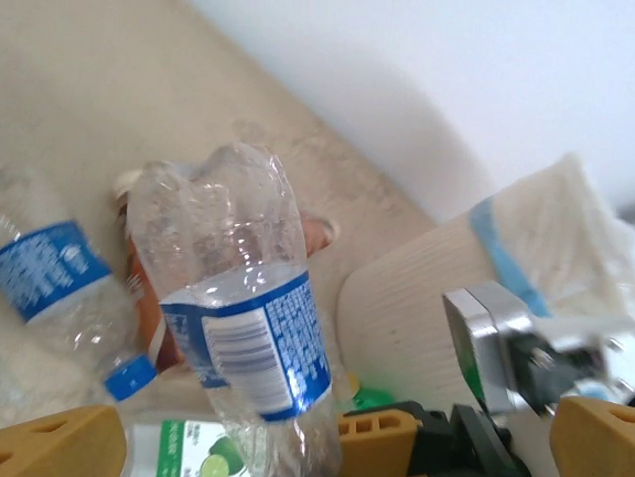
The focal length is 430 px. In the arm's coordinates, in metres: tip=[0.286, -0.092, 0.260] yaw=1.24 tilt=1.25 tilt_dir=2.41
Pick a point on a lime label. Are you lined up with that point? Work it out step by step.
Lime label: pixel (203, 472)
Going straight down, the gripper lands: below the picture
Offset right in the picture ≈ 0.110 m
Offset up in the picture ≈ 0.023 m
Picture right, in the arm's axes = (cos(yaw), sin(yaw)) = (cos(1.24), sin(1.24)) = (0.325, 0.946)
Picture up, in the arm's axes = (-sin(yaw), cos(yaw)) = (-0.946, 0.325)
Move = offset right × picture right + offset up × picture up = 0.110 × (0.325, 0.946) + 0.023 × (-0.946, 0.325) = (0.014, 0.112) m
New position = tip + move = (0.286, -0.092) + (0.014, 0.112) = (0.300, 0.020) m
Distance to move = √(0.014² + 0.112²) = 0.113 m
Lined up (within 0.02 m)? 0.113 ≥ 0.02, so no
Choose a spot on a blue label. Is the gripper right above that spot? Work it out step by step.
Blue label: pixel (39, 269)
Going straight down, the gripper lands: below the picture
Offset right in the picture ≈ -0.029 m
Offset up in the picture ≈ 0.109 m
Picture right, in the arm's axes = (cos(yaw), sin(yaw)) = (cos(1.24), sin(1.24)) = (0.325, 0.946)
Picture up, in the arm's axes = (-sin(yaw), cos(yaw)) = (-0.946, 0.325)
Move = offset right × picture right + offset up × picture up = -0.029 × (0.325, 0.946) + 0.109 × (-0.946, 0.325) = (-0.113, 0.008) m
New position = tip + move = (0.286, -0.092) + (-0.113, 0.008) = (0.173, -0.084) m
Distance to move = √((-0.113)² + 0.008²) = 0.113 m
Lined up (within 0.02 m)? 0.113 ≥ 0.02, so no
